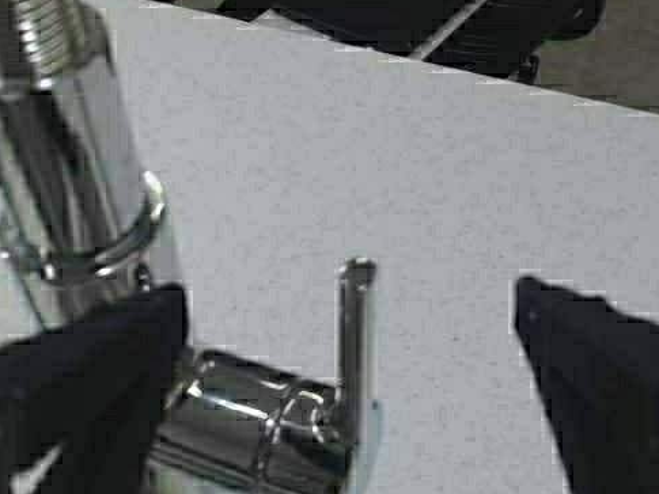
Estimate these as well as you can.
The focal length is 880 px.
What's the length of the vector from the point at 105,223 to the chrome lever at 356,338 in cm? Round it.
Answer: 6 cm
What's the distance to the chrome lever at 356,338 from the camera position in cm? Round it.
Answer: 20 cm
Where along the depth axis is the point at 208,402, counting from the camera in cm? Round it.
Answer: 23 cm
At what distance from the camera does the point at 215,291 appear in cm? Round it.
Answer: 49 cm
